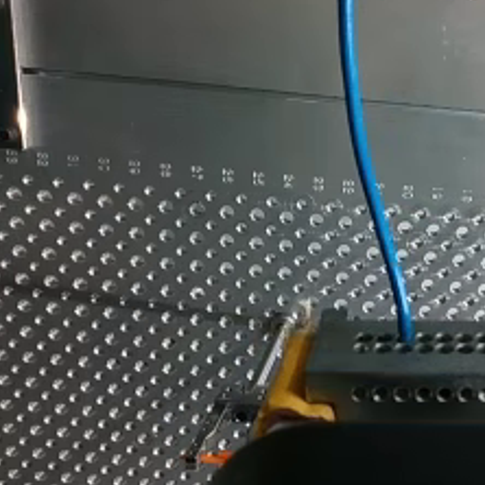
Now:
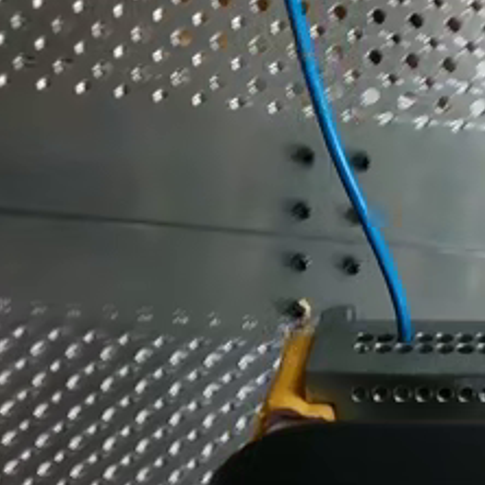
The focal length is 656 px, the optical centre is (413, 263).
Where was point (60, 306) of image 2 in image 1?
[456, 193]
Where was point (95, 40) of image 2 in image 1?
out of view
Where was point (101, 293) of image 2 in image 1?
out of view
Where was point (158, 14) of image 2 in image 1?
out of view
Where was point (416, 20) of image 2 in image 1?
out of view
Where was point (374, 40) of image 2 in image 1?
out of view
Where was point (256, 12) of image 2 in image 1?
out of view
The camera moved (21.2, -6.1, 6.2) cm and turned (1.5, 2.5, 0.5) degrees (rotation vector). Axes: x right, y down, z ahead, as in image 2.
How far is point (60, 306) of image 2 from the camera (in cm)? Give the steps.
Match in image 1: (456, 193)
Lens distortion: small
With the camera's turn undone = (456, 193) rotated by (-1.5, -2.5, -0.5) degrees = (427, 210)
Parallax in x = 427 − 60 = 367 px
Pixels from centre = 427 − 413 = 14 px
Depth = (focal length × move right − pixels from centre × move ahead) / parallax = (656 × 21.2 − 14 × 6.2) / 367 = (13907.2 − 86.8) / 367 = 13820.4 / 367 = 37.7 cm
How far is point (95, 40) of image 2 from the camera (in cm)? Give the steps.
Match in image 1: out of view, so can't triangulate
Depth by eye ≈ 34.0 cm
